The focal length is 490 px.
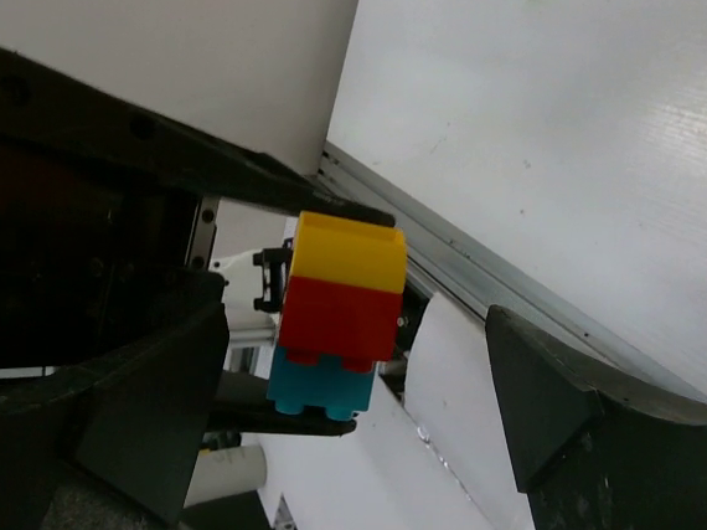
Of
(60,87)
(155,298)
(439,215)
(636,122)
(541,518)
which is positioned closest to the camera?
(541,518)

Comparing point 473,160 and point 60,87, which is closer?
point 60,87

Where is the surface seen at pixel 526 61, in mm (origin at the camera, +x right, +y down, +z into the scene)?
(149, -176, 408)

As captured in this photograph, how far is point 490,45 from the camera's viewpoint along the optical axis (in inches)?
17.48

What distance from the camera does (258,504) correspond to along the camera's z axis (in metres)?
1.794

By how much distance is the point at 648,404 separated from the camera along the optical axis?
0.074 m

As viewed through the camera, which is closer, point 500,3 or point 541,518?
point 541,518

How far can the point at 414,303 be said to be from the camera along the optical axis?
1.735ft

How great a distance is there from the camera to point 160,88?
669mm

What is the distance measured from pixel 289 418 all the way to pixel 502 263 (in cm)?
32.0

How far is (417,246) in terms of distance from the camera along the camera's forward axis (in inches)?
21.30

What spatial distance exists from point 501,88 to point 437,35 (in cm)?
12.8

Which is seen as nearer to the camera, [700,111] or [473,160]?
[700,111]

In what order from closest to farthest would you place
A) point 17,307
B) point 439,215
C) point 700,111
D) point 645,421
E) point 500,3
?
1. point 645,421
2. point 17,307
3. point 700,111
4. point 500,3
5. point 439,215

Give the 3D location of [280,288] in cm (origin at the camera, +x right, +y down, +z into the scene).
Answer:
(-7.4, 2.4, 50.2)

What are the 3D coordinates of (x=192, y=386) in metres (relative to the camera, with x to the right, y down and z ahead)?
(-0.040, 0.030, 0.123)

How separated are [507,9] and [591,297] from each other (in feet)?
0.878

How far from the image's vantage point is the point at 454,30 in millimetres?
490

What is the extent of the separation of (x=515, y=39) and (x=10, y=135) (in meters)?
0.406

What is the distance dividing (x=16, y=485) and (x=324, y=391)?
0.088 meters

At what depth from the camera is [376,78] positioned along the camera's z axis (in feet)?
2.036

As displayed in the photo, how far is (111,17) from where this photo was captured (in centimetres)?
61.0
